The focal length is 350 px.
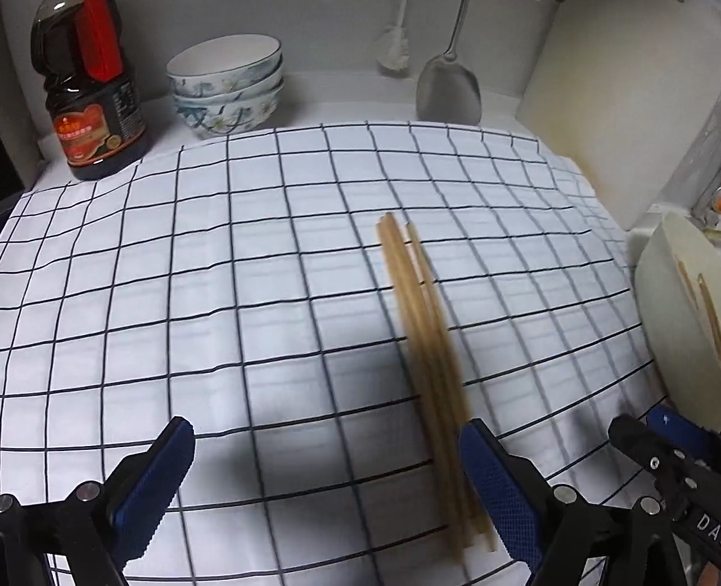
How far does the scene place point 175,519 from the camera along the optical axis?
0.425 feet

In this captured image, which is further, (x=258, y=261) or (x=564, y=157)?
(x=564, y=157)

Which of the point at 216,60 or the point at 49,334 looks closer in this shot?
the point at 49,334

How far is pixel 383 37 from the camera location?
35.6cm

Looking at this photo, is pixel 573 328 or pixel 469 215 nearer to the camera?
pixel 573 328

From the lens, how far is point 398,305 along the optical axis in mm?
232

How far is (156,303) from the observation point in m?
0.20

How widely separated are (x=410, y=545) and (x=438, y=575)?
0.083ft

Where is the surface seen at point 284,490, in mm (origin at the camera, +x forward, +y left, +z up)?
(151, 37, -100)

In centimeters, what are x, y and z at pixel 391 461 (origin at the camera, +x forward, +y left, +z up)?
(17.1, -1.8, -9.1)

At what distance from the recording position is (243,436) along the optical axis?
0.540ft

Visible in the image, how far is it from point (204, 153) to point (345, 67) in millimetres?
234

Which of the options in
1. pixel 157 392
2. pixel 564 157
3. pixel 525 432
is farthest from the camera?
pixel 564 157

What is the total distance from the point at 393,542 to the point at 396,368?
10.3cm

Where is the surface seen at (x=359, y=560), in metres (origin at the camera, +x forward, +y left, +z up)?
(0.135, -0.003, -0.134)

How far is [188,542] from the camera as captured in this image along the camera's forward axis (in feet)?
0.41

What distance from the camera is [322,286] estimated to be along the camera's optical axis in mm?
232

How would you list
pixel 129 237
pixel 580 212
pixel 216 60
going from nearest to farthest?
pixel 129 237
pixel 216 60
pixel 580 212

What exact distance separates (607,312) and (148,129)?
538mm

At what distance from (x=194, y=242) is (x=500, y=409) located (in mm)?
246

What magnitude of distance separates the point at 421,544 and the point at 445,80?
1.450 feet

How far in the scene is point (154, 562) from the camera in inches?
4.40

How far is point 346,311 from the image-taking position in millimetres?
223
